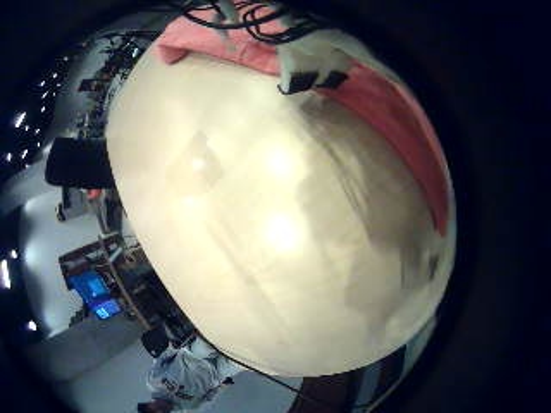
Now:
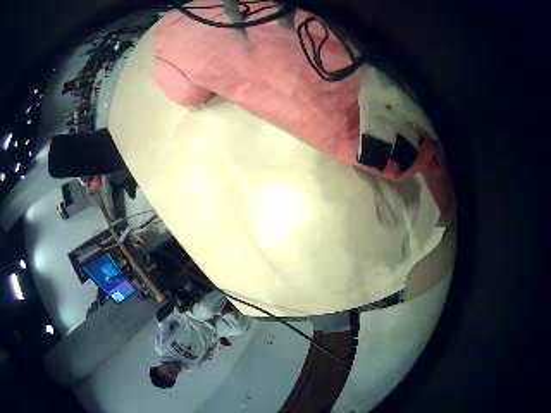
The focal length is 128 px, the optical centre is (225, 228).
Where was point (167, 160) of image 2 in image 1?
[157, 200]
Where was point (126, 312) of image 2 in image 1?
[110, 329]
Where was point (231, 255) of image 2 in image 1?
[230, 325]
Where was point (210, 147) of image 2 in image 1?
[215, 198]
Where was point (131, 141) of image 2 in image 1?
[123, 164]
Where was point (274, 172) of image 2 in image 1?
[310, 257]
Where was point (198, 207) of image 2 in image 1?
[193, 268]
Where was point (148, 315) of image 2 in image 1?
[133, 338]
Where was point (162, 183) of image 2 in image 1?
[151, 225]
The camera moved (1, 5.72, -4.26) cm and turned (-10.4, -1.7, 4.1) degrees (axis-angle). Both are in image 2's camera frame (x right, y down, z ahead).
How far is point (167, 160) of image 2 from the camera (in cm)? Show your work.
Match in image 1: (157, 200)
Lens distortion: too large to triangulate
Depth by eye ≈ 18.9 cm
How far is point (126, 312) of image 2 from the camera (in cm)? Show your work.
Match in image 1: (110, 329)
Lens distortion: too large to triangulate
Depth by eye ≈ 153.8 cm
